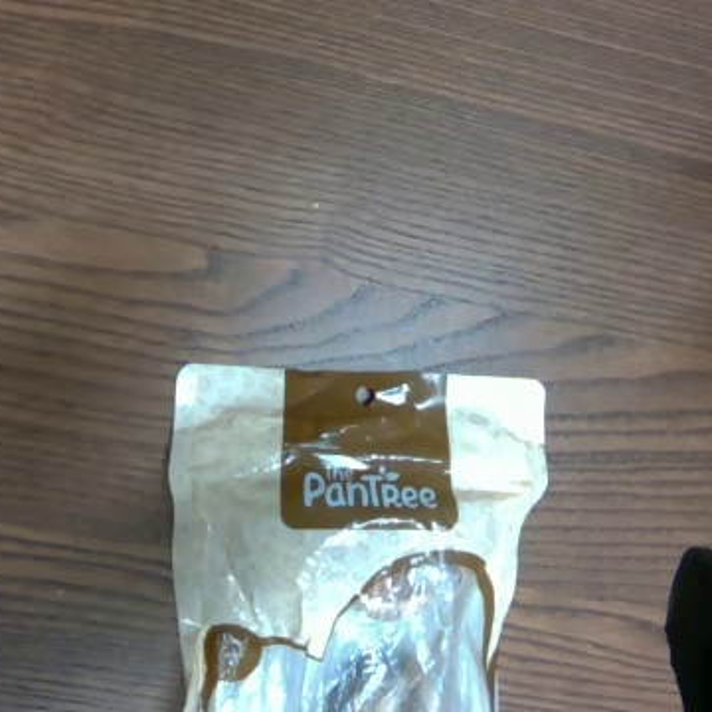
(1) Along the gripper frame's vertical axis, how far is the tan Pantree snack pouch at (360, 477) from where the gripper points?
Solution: 0.081 m down.
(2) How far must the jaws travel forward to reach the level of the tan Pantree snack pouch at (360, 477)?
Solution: 0.135 m.
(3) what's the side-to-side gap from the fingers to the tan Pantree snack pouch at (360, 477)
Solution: 0.016 m right.
